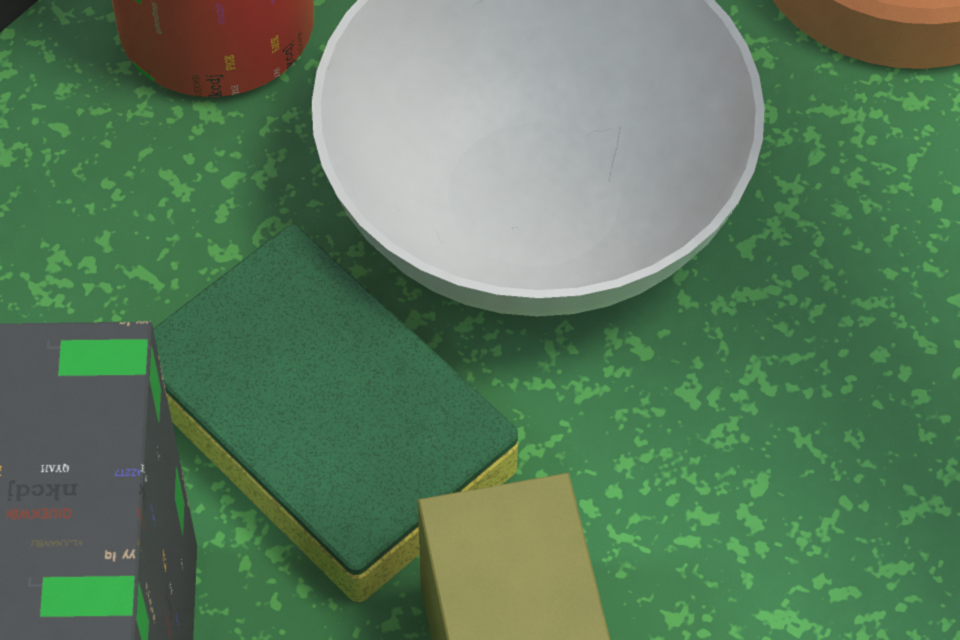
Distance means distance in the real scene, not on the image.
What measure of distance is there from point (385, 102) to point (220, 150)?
65 millimetres

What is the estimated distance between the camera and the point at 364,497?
0.834 metres

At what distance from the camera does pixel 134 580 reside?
2.256 ft

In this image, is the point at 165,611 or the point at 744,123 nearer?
the point at 165,611

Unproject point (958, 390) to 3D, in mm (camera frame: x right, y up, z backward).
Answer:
(165, -24, -888)

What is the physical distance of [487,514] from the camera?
790 millimetres

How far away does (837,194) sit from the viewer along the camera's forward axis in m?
0.929

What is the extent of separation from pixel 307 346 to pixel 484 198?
3.90 inches

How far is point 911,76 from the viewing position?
0.956 meters

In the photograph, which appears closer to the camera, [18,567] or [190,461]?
[18,567]

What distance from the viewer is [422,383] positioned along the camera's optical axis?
0.856 meters

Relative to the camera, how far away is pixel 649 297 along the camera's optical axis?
90.6 cm

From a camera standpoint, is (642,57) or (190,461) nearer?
(190,461)

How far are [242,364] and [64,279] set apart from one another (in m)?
0.088

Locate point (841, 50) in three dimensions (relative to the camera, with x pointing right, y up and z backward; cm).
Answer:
(13.4, 10.0, -95.5)

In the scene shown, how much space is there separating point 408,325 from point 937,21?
22.2 centimetres

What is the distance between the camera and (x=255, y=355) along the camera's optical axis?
861 mm
